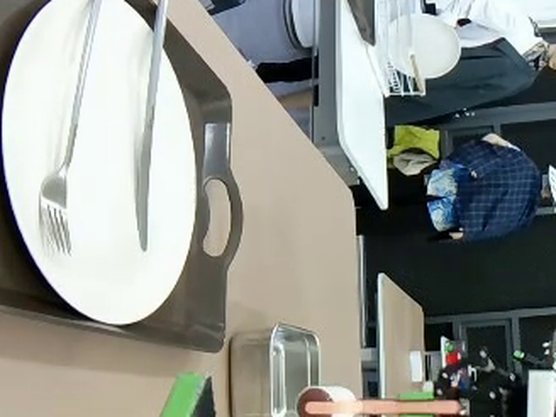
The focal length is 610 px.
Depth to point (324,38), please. 143.8 centimetres.
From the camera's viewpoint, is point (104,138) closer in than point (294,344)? Yes.
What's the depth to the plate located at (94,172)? 45.4 centimetres.
